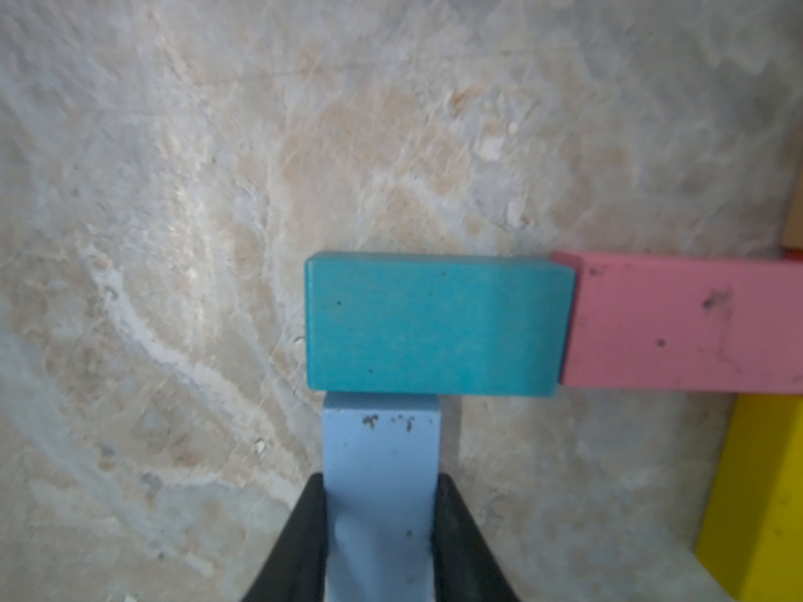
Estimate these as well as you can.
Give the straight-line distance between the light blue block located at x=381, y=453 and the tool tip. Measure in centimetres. 2.1
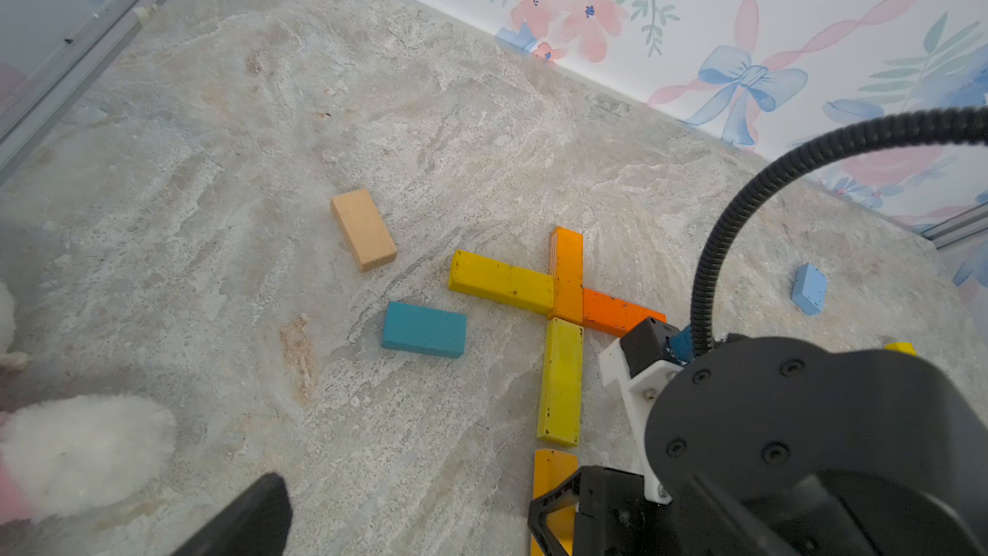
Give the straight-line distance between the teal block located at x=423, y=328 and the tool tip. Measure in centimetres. 20.3
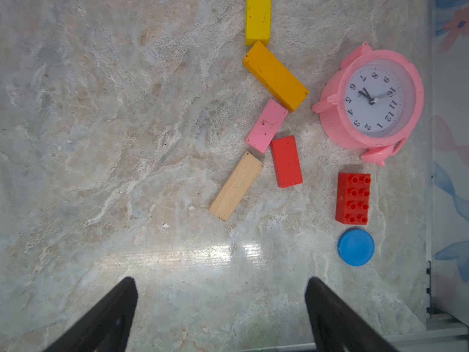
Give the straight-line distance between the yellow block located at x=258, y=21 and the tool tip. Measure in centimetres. 28.6
